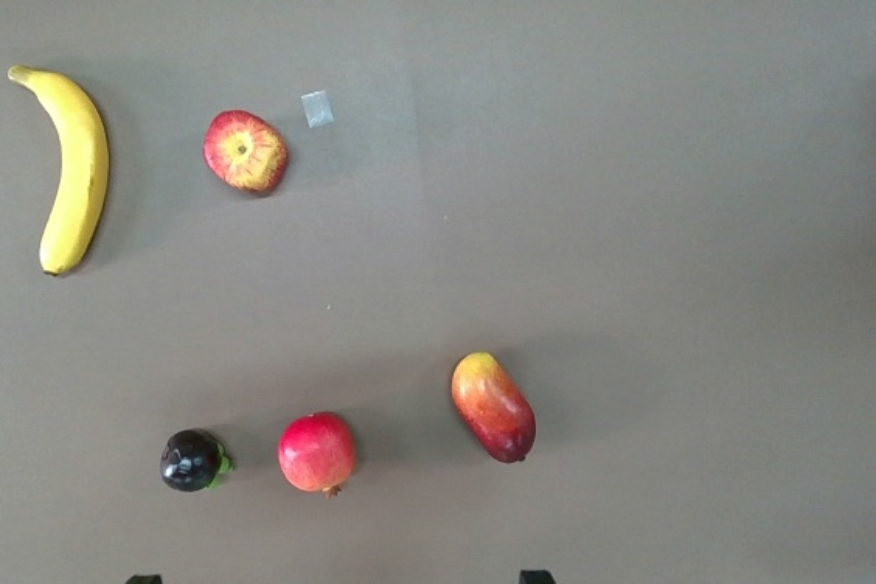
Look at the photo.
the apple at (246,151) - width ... 7.3 cm
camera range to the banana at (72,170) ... 55.6 cm
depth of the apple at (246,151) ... 52.6 cm
